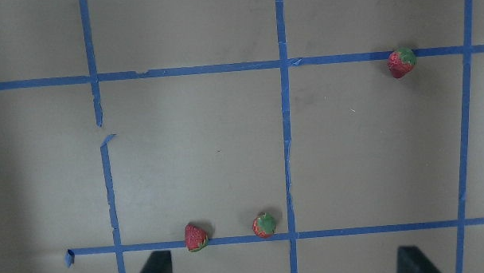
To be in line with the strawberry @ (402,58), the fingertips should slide 0.163 m right.
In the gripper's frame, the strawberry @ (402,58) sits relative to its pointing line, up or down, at 0.105 m up.
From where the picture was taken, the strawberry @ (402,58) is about 0.445 m away.
